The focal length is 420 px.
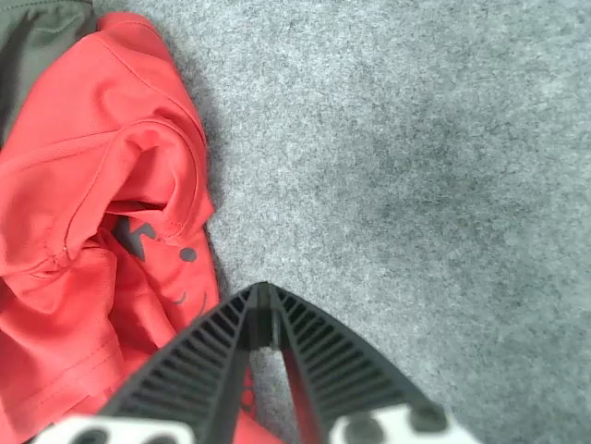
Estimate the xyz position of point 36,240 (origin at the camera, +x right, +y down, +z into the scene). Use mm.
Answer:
(-114, 8, 185)

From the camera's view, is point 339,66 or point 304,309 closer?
point 304,309

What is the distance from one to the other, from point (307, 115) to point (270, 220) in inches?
2.55

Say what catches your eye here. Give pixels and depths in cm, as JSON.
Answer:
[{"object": "red shirt", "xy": [101, 203], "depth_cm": 19.3}]

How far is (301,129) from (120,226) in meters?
0.116

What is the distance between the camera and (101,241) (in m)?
0.218

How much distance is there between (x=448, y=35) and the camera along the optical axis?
0.231 m

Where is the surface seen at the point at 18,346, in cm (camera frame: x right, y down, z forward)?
(-13.7, 6.1, 20.7)

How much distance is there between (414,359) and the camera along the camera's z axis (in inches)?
8.66

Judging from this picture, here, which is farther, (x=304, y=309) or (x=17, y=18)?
(x=17, y=18)

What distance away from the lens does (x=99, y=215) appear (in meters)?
0.189

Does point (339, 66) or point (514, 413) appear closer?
point (514, 413)

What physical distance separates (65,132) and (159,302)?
4.02 inches

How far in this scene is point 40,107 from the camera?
0.718ft

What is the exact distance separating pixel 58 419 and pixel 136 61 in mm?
185

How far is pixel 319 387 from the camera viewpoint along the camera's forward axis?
0.088 meters

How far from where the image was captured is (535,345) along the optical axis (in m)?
0.209

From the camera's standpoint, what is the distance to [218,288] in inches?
9.57
